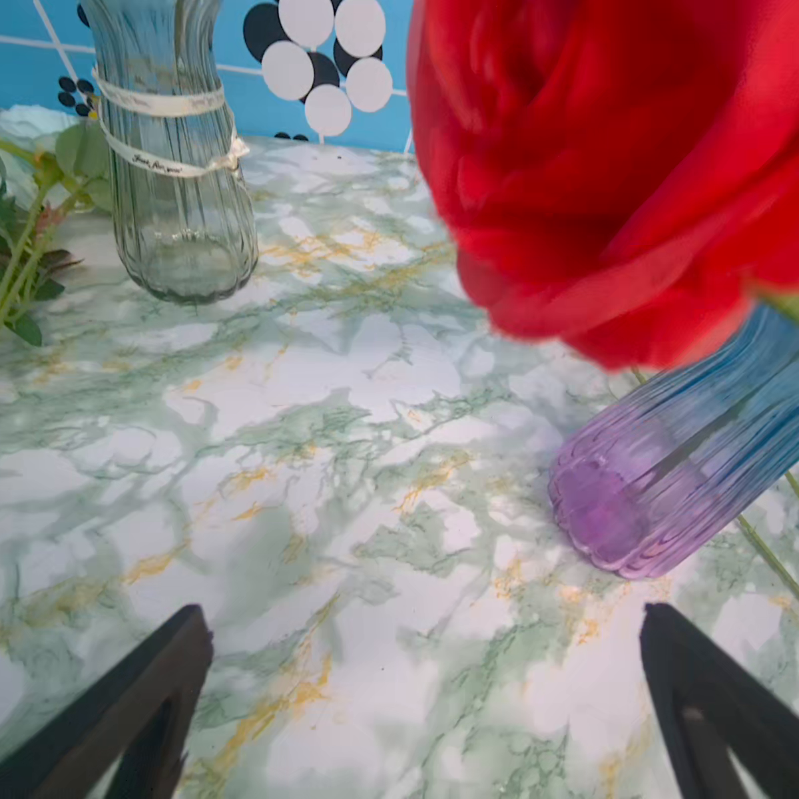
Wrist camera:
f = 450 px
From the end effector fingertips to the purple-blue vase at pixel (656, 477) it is 8.9 inches.
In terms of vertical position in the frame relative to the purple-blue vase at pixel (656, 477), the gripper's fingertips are further down.
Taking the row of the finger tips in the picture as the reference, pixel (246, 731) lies below it.
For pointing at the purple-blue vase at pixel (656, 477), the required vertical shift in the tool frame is down.
